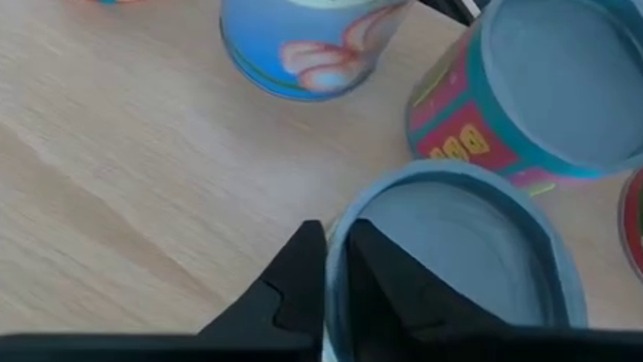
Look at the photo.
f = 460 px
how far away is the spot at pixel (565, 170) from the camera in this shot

About 134 millimetres

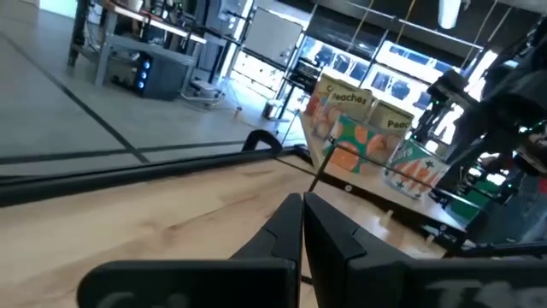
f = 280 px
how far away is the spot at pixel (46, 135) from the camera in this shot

About 1748 millimetres

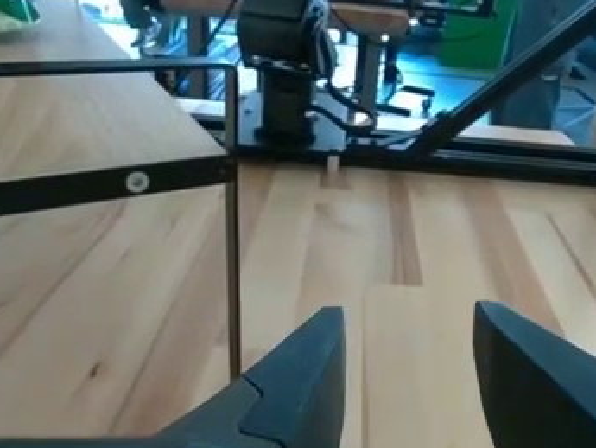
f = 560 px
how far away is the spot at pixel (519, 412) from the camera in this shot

About 80 millimetres

